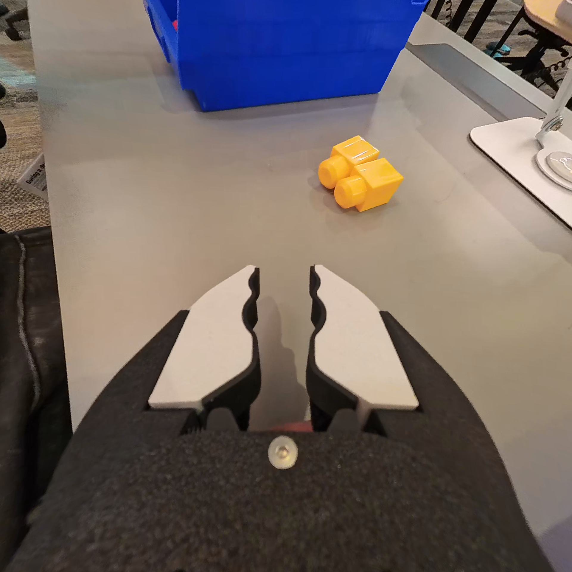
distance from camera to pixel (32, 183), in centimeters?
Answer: 46 centimeters
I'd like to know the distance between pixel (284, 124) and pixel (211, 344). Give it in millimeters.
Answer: 308 millimeters
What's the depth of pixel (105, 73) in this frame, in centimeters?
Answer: 30 centimeters
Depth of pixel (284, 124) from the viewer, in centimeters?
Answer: 30 centimeters
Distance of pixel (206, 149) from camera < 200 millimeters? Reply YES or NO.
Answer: NO
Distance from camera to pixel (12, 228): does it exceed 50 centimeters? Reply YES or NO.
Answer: YES
